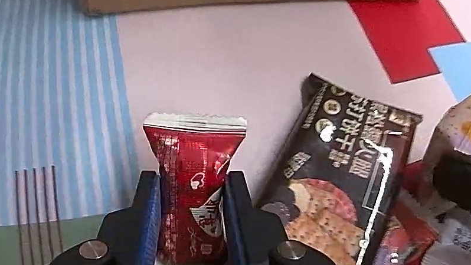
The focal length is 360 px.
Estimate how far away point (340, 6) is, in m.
0.214
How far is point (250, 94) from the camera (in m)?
0.176
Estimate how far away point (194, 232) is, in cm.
12.0
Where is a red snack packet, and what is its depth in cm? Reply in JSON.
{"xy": [193, 148], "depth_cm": 12.1}
